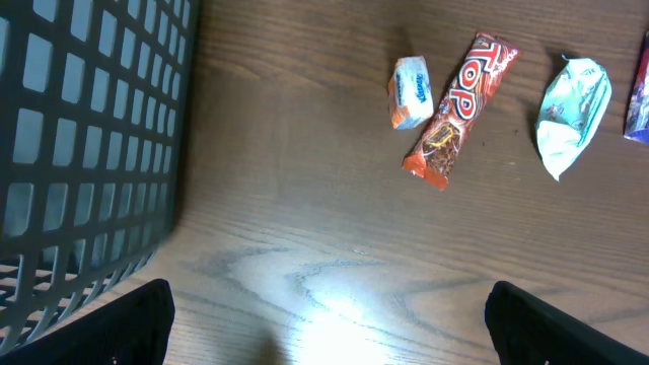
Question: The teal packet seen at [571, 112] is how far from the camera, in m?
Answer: 0.322

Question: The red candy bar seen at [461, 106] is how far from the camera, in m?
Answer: 0.338

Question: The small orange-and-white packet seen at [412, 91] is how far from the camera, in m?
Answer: 0.287

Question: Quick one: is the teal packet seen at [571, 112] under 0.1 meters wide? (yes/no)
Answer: Yes

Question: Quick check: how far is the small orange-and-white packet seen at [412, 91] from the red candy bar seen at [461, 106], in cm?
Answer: 8.2

